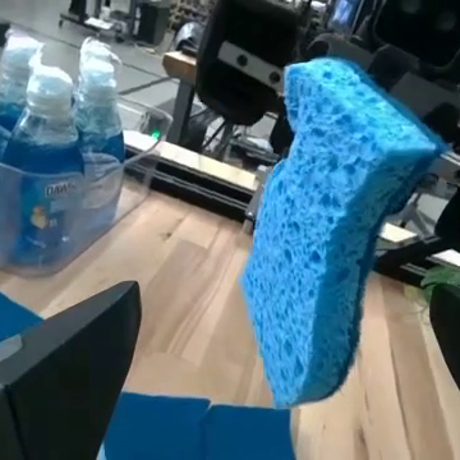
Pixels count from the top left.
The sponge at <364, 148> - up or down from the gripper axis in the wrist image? up
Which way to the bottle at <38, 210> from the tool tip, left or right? left
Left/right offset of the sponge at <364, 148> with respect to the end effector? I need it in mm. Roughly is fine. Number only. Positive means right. +15
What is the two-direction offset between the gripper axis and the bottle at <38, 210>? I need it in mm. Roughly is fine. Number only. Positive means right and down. (-189, +42)
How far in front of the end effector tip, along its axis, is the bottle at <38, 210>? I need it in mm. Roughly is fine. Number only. 227
